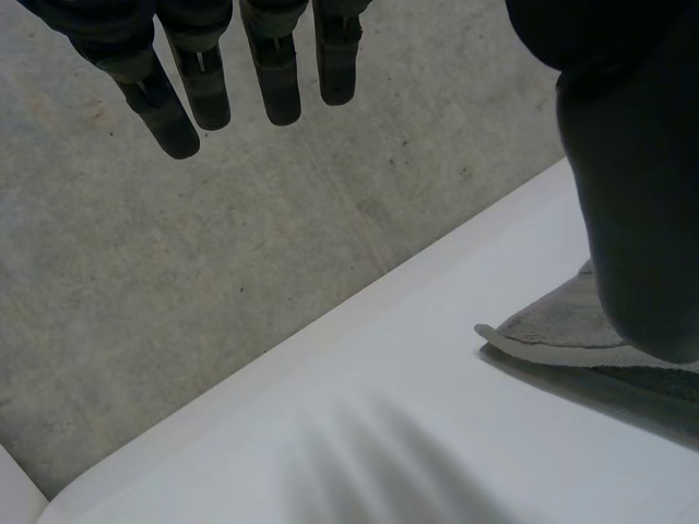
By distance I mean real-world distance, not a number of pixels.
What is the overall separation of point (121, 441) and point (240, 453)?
0.328 meters

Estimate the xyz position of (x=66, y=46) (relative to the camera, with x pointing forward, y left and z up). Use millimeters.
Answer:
(555, 372, 287)

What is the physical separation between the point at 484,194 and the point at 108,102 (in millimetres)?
596

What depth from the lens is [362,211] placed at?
2.249ft

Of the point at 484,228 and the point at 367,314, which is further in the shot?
the point at 484,228

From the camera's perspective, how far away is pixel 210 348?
0.625 m

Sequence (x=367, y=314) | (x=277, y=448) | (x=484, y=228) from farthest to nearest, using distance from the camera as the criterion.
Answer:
(x=484, y=228) → (x=367, y=314) → (x=277, y=448)

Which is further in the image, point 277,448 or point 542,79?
point 542,79

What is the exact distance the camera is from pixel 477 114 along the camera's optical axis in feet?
2.430

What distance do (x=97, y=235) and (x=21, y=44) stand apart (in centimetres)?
25.4

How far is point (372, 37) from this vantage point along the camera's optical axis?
67.9cm

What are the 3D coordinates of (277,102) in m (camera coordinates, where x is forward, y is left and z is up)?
(0.211, 0.036, 0.081)

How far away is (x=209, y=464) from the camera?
0.383 metres

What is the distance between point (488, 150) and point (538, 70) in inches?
7.28

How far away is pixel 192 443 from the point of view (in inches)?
17.76

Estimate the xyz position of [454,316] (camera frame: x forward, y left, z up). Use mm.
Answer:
(395, -96, -47)

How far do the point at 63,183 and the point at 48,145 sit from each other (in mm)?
52

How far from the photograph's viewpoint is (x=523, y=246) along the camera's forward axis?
472 millimetres

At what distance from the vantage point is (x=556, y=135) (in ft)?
2.602

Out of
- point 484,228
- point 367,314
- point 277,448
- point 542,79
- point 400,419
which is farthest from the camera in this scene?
point 542,79

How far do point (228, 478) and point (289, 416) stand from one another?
0.233 feet

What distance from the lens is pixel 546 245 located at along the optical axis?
1.448ft

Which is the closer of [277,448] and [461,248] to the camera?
[277,448]
